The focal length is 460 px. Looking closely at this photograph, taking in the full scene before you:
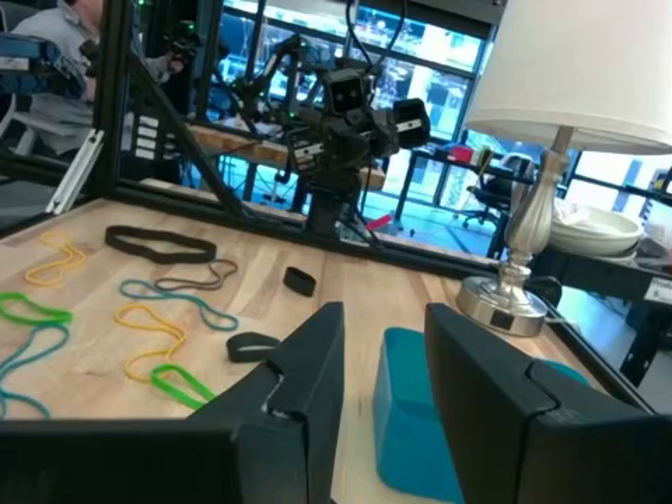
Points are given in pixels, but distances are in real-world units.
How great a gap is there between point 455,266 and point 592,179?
3.92 m

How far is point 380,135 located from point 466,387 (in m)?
0.52

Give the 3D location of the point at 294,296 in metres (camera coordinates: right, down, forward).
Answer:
(-0.051, 0.054, 0.569)

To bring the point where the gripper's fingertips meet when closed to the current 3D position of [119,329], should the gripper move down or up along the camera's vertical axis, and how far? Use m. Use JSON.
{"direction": "down", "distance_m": 0.052}

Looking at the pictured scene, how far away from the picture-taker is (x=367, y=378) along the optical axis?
0.44m

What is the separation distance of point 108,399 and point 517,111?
0.49 meters

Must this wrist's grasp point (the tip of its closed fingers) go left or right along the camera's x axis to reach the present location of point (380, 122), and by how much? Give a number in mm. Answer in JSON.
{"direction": "right", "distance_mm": 41}

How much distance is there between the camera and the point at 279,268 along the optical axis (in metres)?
0.65

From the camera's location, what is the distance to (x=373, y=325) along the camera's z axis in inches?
21.39

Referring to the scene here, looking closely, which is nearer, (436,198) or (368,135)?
(368,135)

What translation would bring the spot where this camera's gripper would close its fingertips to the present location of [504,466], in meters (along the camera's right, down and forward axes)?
(0.011, 0.014, -0.042)

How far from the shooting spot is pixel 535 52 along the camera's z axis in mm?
507

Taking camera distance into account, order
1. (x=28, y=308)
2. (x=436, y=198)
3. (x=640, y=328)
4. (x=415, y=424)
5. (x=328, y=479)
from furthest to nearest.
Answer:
(x=436, y=198), (x=640, y=328), (x=28, y=308), (x=415, y=424), (x=328, y=479)

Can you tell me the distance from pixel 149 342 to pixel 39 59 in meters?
0.64

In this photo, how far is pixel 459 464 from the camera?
8.5 cm

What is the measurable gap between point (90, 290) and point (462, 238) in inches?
168.22

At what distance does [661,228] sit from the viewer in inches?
58.19

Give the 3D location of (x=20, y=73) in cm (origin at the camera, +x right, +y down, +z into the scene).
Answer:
(-51.9, -29.4, 75.9)

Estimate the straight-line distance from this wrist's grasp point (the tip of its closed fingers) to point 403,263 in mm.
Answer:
674

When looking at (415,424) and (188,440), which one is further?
(415,424)

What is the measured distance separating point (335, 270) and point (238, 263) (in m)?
0.14

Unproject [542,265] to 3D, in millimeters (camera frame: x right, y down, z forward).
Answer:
(591, 38, 1281)

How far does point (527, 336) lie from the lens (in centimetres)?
61.9

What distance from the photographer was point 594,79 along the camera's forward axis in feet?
1.56

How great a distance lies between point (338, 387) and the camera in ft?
0.28

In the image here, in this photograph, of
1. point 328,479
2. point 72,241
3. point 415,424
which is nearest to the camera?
point 328,479

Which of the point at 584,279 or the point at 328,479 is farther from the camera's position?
the point at 584,279
